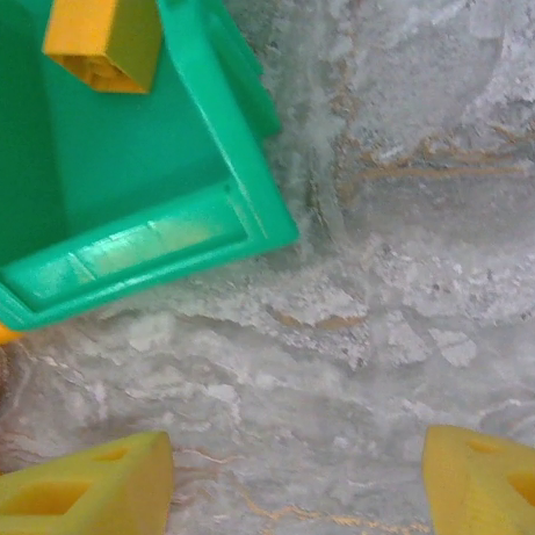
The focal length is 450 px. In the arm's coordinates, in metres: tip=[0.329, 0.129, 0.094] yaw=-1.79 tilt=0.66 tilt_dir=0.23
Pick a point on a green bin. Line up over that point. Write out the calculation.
Green bin: pixel (71, 197)
Spot straight below the gripper: (366, 403)
Offset right in the image ≈ -0.131 m
Offset up in the image ≈ 0.093 m
Image right, in the arm's axes = (cos(yaw), sin(yaw)) = (cos(-1.79), sin(-1.79)) = (-0.217, -0.976)
Image up, in the arm's axes = (-sin(yaw), cos(yaw)) = (0.976, -0.217)
Move = offset right × image right + offset up × image up = -0.131 × (-0.217, -0.976) + 0.093 × (0.976, -0.217) = (0.119, 0.108) m
Goal = tip + move = (0.329, 0.129) + (0.119, 0.108) = (0.448, 0.237) m
Distance to move = √(0.119² + 0.108²) = 0.161 m
Already lined up (within 0.02 m)? 0.161 ≥ 0.02, so no
